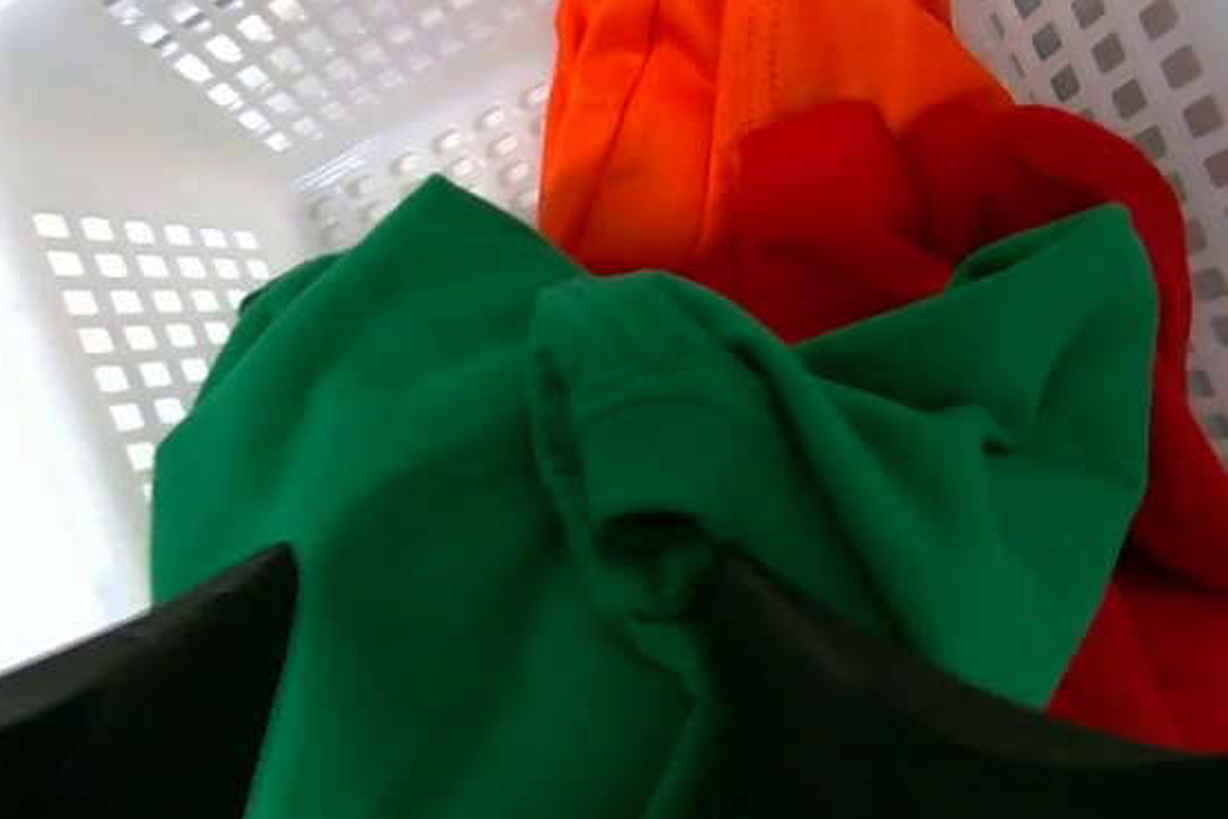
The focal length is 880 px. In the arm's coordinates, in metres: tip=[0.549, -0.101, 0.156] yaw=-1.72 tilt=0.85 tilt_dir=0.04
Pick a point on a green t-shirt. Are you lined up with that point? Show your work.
Green t-shirt: at (429, 460)
Where the gripper would land if lowered straight down: (513, 558)
Gap right in the image ≈ -0.015 m
Gap up in the image ≈ 0.017 m
Image right, in the arm's axes = (cos(yaw), sin(yaw)) = (cos(-1.72), sin(-1.72)) = (-0.149, -0.989)
Image up, in the arm's axes = (-sin(yaw), cos(yaw)) = (0.989, -0.149)
Move = gap right × image right + gap up × image up = -0.015 × (-0.149, -0.989) + 0.017 × (0.989, -0.149) = (0.019, 0.012) m
Target = tip + move = (0.549, -0.101) + (0.019, 0.012) = (0.568, -0.089) m
Length of the move = √(0.019² + 0.012²) = 0.022 m
Lined up (within 0.02 m)? 0.022 ≥ 0.02, so no
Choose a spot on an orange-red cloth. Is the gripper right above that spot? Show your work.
Orange-red cloth: at (718, 38)
Where the gripper would land if lowered straight down: (513, 558)
Gap right in the image ≈ 0.033 m
Gap up in the image ≈ 0.121 m
Image right, in the arm's axes = (cos(yaw), sin(yaw)) = (cos(-1.72), sin(-1.72)) = (-0.149, -0.989)
Image up, in the arm's axes = (-sin(yaw), cos(yaw)) = (0.989, -0.149)
Move = gap right × image right + gap up × image up = 0.033 × (-0.149, -0.989) + 0.121 × (0.989, -0.149) = (0.115, -0.051) m
Target = tip + move = (0.549, -0.101) + (0.115, -0.051) = (0.664, -0.152) m
Length of the move = √(0.115² + (-0.051)²) = 0.126 m
Lined up (within 0.02 m)? 0.126 ≥ 0.02, so no
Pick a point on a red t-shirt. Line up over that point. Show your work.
Red t-shirt: at (1007, 172)
Where the gripper would land if lowered straight down: (513, 558)
Gap right in the image ≈ 0.098 m
Gap up in the image ≈ 0.080 m
Image right, in the arm's axes = (cos(yaw), sin(yaw)) = (cos(-1.72), sin(-1.72)) = (-0.149, -0.989)
Image up, in the arm's axes = (-sin(yaw), cos(yaw)) = (0.989, -0.149)
Move = gap right × image right + gap up × image up = 0.098 × (-0.149, -0.989) + 0.080 × (0.989, -0.149) = (0.065, -0.109) m
Target = tip + move = (0.549, -0.101) + (0.065, -0.109) = (0.614, -0.210) m
Length of the move = √(0.065² + (-0.109)²) = 0.127 m
Lined up already (within 0.02 m)? 0.127 ≥ 0.02, so no
